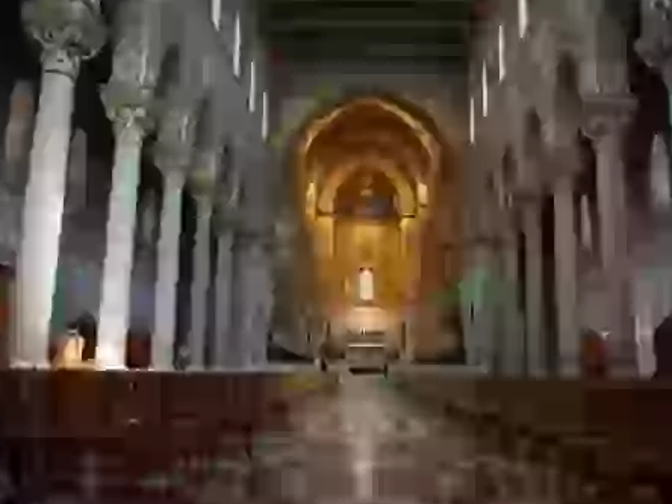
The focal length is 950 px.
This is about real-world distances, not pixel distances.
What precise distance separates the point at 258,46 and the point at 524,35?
32.8 ft

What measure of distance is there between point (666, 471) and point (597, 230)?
17.8m

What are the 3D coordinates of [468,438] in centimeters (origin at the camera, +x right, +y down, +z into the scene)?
(129, 182, 930)

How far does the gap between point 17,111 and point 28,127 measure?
0.44 meters

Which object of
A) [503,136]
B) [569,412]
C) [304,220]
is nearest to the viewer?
[569,412]

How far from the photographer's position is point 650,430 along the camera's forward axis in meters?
6.24

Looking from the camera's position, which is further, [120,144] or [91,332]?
[91,332]

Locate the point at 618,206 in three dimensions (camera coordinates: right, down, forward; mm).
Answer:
(4499, -724, 15072)

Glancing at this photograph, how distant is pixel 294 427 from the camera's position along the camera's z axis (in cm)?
944

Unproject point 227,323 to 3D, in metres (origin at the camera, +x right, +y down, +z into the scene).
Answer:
(-2.72, 1.79, 24.09)

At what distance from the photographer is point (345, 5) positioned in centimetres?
2805

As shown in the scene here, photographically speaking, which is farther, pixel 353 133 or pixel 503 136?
pixel 353 133

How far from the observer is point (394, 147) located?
37.0 meters

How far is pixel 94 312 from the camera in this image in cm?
2218

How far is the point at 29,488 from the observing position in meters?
5.63

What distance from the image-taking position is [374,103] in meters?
31.8

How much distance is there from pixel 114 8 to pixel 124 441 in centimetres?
1072

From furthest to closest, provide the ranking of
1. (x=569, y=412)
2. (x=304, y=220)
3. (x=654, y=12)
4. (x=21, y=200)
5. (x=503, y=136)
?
1. (x=304, y=220)
2. (x=503, y=136)
3. (x=21, y=200)
4. (x=654, y=12)
5. (x=569, y=412)

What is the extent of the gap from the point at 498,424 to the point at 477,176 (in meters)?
19.8

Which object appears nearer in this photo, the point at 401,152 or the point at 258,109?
the point at 258,109

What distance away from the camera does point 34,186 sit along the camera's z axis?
40.1 feet

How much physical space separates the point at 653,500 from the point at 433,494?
143 centimetres

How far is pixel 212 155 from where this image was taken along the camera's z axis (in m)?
21.0
